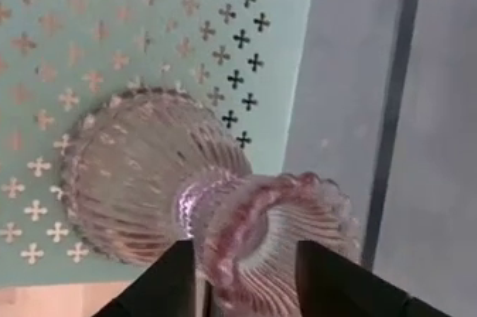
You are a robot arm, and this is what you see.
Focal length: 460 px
Please say whether the squat pink patterned candle holder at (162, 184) lies to the right of the robot's hand.
Nope.
What up/down adjustment of the end effector, in its own frame, centers it on the squat pink patterned candle holder?
5 millimetres up.
